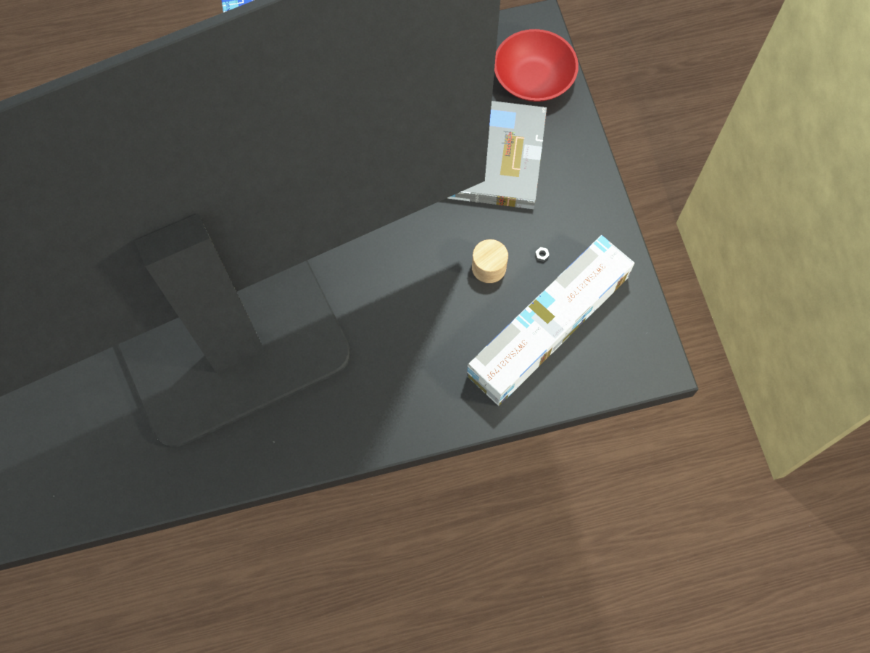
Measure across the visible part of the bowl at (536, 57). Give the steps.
True size ≈ 8.6 cm
Edge pixels: (536, 29), (536, 101)
Size in the image = 101 - 29 = 72 px
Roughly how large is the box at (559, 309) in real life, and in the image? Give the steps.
True size ≈ 20.9 cm
Edge pixels: (480, 388), (619, 250)
Size in the image = sqrt((619 - 480)^2 + (388 - 250)^2) = 196 px
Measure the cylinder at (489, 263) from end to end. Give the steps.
True size ≈ 4.7 cm
Edge pixels: (488, 282), (491, 239)
Size in the image = sqrt((491 - 488)^2 + (282 - 239)^2) = 43 px
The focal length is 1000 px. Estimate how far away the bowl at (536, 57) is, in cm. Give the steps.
Depth = focal length * true size / size in the image = 1000 * 8.6 / 72 = 119.4 cm
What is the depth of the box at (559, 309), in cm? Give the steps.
Depth = focal length * true size / size in the image = 1000 * 20.9 / 196 = 106.6 cm
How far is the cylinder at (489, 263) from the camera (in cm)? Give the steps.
Depth = focal length * true size / size in the image = 1000 * 4.7 / 43 = 109.3 cm
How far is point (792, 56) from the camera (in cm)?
139.1
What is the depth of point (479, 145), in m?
0.934
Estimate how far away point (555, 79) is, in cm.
117.8
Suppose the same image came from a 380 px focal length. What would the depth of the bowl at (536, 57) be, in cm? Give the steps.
Depth = focal length * true size / size in the image = 380 * 8.6 / 72 = 45.4 cm
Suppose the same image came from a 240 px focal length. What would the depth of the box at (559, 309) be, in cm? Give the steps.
Depth = focal length * true size / size in the image = 240 * 20.9 / 196 = 25.6 cm
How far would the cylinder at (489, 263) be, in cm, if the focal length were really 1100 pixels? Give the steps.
Depth = focal length * true size / size in the image = 1100 * 4.7 / 43 = 120.2 cm
